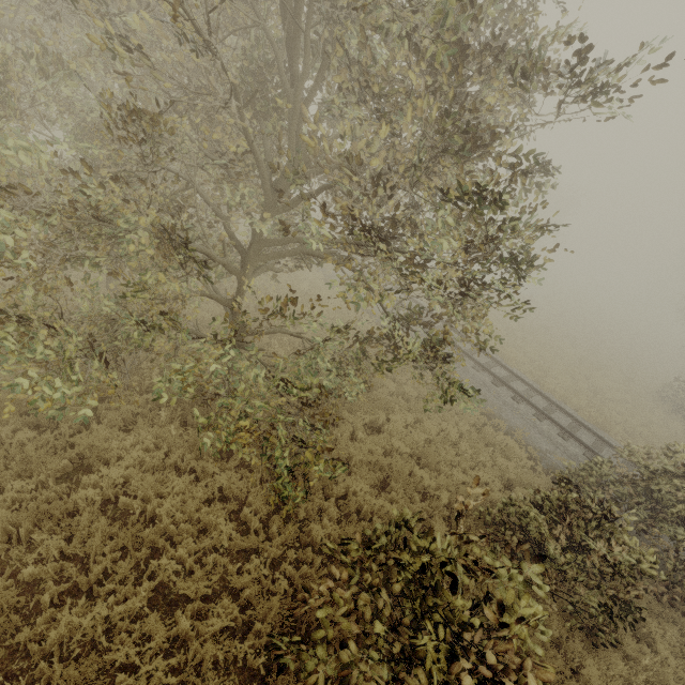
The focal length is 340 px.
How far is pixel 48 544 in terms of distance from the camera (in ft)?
17.2

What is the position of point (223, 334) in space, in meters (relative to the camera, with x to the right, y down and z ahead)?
(-1.89, -0.13, 5.43)

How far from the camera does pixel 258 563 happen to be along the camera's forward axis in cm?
604

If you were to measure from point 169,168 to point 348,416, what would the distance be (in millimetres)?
7283

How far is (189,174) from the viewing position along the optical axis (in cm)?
637

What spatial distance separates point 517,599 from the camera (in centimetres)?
371

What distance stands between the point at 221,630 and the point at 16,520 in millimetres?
3618

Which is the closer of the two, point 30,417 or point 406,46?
point 406,46

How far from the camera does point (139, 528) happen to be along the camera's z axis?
577 centimetres

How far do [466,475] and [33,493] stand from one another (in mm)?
9395

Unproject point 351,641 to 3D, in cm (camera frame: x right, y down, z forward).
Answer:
(9, 304, 348)

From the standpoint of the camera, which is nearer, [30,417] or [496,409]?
[30,417]

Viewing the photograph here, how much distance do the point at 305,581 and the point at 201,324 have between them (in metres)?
8.30

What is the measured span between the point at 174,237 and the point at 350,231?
3.33 m

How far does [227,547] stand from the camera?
248 inches

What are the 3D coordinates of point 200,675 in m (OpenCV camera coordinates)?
(-2.01, 4.72, 4.85)

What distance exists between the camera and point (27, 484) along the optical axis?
229 inches

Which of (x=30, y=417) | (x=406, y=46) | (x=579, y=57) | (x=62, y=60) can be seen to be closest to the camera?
(x=579, y=57)

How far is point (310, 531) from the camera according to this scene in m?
6.90

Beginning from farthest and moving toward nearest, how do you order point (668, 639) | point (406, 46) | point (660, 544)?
point (660, 544) > point (668, 639) > point (406, 46)

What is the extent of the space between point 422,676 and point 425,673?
0.05 metres

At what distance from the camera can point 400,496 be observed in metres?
8.24

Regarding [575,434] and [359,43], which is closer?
[359,43]
